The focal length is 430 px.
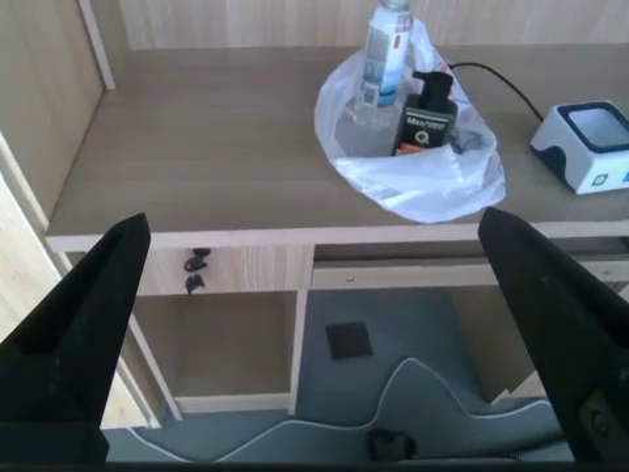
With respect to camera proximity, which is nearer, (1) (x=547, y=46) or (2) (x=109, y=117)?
(2) (x=109, y=117)

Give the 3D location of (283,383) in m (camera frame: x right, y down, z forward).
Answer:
(-0.068, 0.318, 0.925)

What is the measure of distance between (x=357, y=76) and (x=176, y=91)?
277 millimetres

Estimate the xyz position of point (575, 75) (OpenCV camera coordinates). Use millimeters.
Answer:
(443, -274, 796)

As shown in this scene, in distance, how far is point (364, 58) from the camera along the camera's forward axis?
0.581m

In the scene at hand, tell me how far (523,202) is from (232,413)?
75.7cm

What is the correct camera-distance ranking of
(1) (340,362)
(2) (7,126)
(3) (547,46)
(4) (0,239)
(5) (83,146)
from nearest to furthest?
(2) (7,126)
(4) (0,239)
(5) (83,146)
(3) (547,46)
(1) (340,362)

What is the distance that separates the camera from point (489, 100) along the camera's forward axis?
723 mm

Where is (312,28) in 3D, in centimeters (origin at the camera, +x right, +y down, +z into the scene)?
(-0.6, -36.0, 76.2)

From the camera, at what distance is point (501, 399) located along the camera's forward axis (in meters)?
1.032

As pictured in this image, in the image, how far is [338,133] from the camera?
59.4 cm

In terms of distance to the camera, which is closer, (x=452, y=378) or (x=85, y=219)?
(x=85, y=219)

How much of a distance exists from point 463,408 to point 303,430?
38.6 cm

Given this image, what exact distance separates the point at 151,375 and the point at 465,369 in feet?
2.492

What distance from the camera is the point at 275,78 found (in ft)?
2.326

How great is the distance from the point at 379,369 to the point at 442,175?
732 millimetres

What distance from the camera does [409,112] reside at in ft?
1.698

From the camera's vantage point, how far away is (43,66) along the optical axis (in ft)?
1.531

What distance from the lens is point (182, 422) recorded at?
952mm

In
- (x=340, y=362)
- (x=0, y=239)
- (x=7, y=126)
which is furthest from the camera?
(x=340, y=362)

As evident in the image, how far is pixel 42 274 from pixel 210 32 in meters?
0.488

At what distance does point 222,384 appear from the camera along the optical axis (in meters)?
0.912
